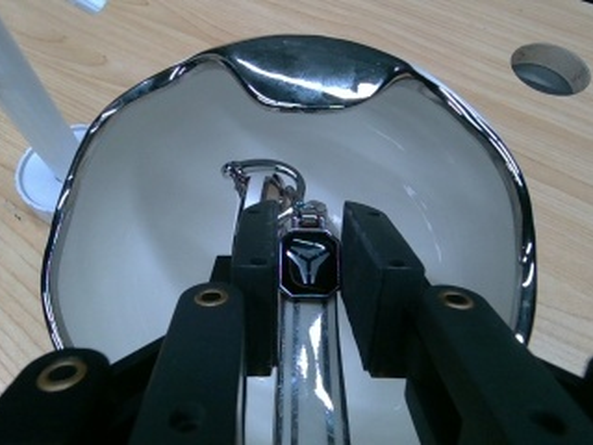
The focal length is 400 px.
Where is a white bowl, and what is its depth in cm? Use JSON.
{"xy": [314, 102], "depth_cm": 9.7}
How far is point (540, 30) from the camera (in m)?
0.285
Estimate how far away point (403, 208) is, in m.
0.142
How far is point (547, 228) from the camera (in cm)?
21.1
